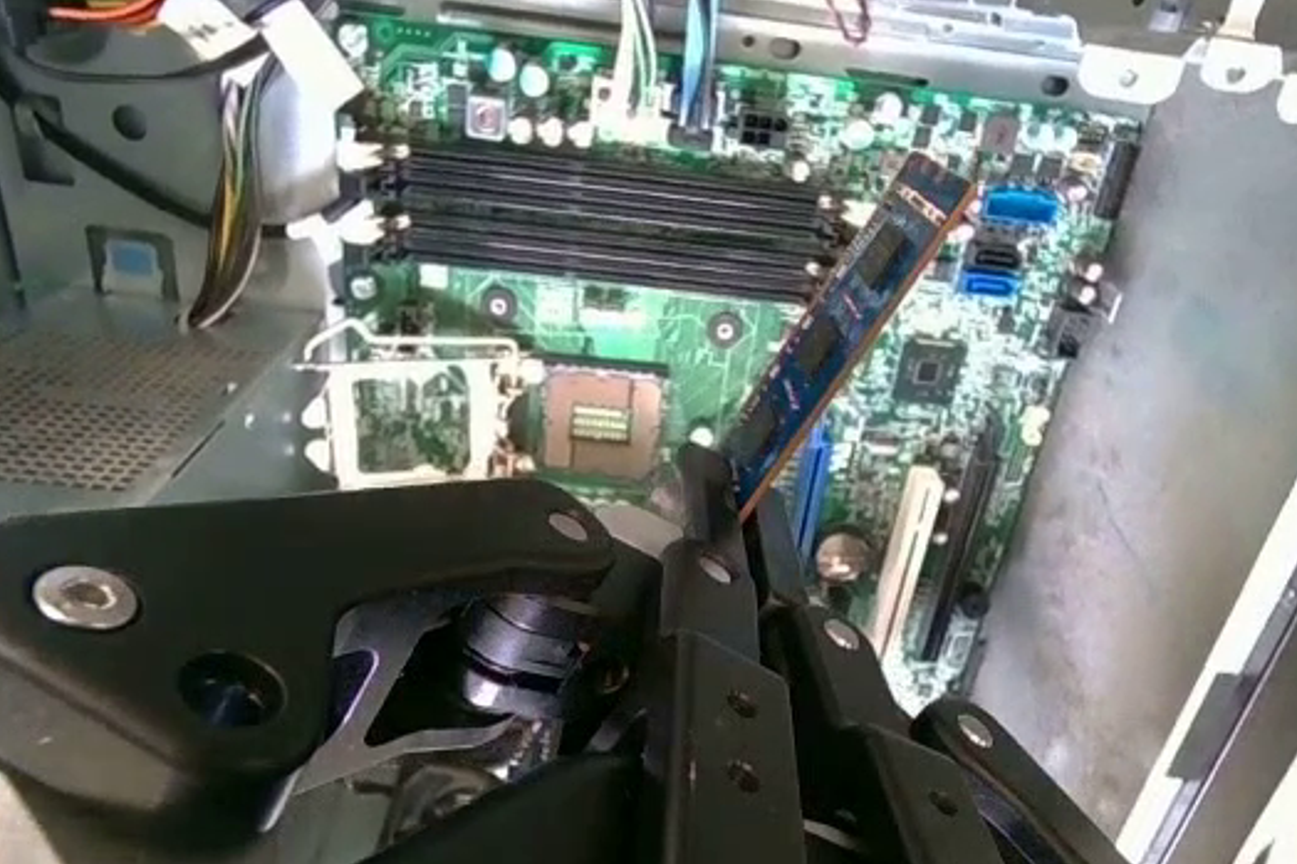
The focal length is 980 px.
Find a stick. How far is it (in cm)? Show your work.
Pixel: (855, 325)
Edge pixels: (738, 480), (945, 171)
Size in pixels = sqrt((945 - 738)^2 + (480 - 171)^2) = 372 px
True size ≈ 5.4 cm
Depth = focal length * true size / size in pixels = 980 * 5.4 / 372 = 14.2 cm
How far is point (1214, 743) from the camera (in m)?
0.224
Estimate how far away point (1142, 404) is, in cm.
29.7
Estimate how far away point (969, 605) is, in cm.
38.1
